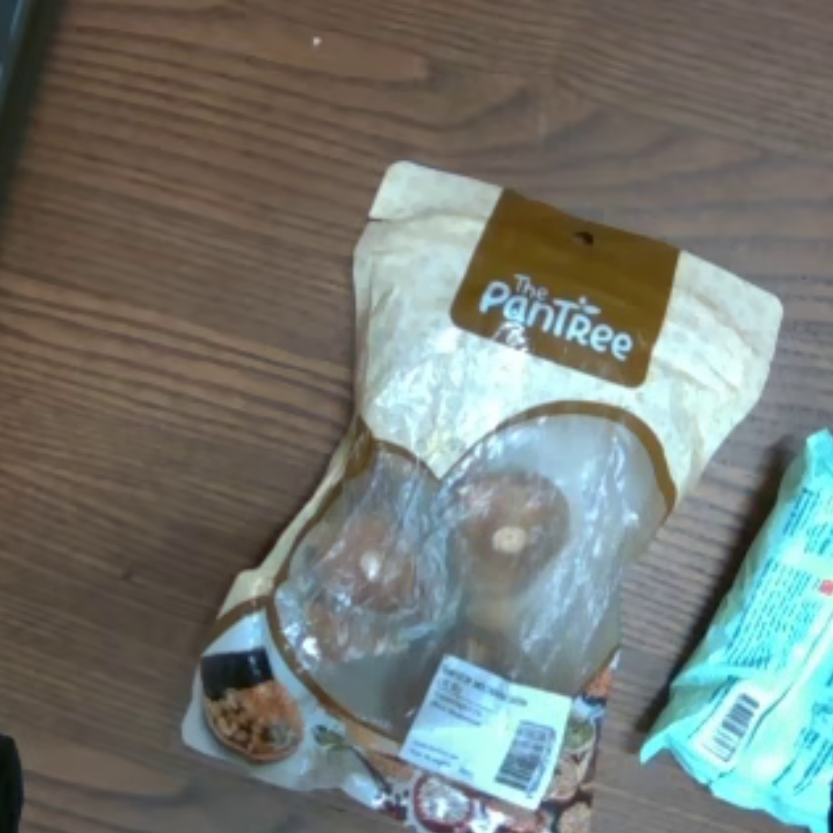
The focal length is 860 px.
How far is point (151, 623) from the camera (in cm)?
31.5
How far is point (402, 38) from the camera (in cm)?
32.5
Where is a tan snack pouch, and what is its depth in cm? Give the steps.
Position in the image: (562, 354)
Edge pixels: (372, 805), (594, 224)
Apparent span = sqrt((594 - 372)^2 + (805 - 224)^2) = 622 px
True span ≈ 21.7 cm
Distance from the camera = focal length * true span / apparent span = 860 * 21.7 / 622 = 30.0 cm
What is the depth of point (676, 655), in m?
0.312
